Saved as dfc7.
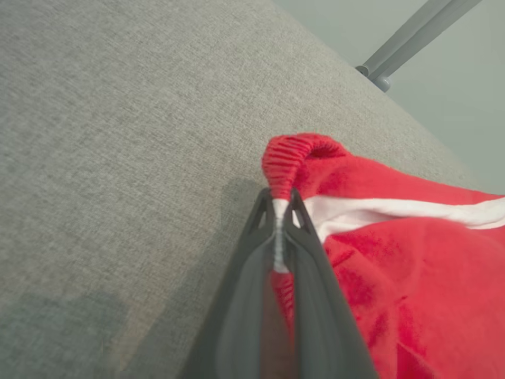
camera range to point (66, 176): 11 cm
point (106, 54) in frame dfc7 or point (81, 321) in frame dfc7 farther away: Point (106, 54) in frame dfc7
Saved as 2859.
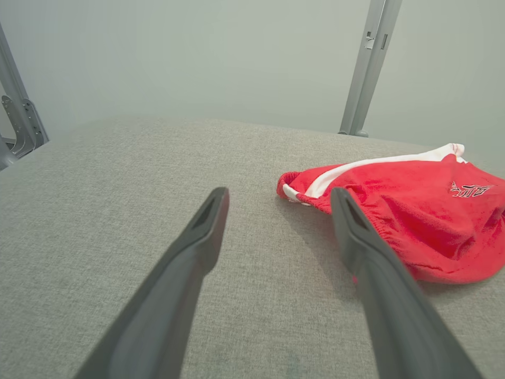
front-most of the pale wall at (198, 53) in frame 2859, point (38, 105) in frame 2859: The pale wall at (198, 53) in frame 2859
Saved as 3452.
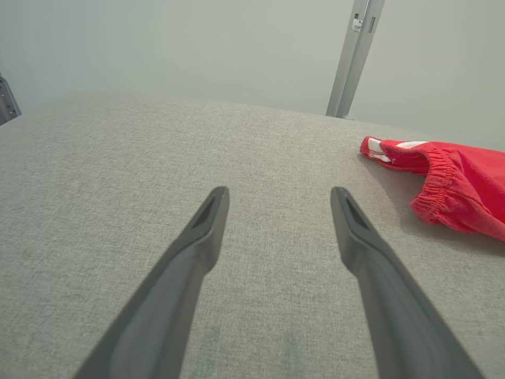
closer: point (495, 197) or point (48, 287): Point (48, 287)
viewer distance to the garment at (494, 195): 21 cm
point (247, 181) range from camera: 26 cm
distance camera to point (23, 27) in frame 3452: 70 cm
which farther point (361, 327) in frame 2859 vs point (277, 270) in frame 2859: Point (277, 270) in frame 2859
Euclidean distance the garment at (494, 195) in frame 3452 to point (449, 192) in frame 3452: 4 cm
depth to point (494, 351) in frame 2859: 16 cm
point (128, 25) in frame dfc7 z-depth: 15 cm
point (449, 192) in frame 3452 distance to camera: 21 cm
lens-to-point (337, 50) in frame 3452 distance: 63 cm
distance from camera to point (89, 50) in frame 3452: 72 cm
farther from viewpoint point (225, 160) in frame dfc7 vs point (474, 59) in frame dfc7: Point (474, 59) in frame dfc7
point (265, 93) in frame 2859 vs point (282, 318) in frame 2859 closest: Point (282, 318) in frame 2859
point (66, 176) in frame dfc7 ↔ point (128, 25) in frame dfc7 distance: 10 cm
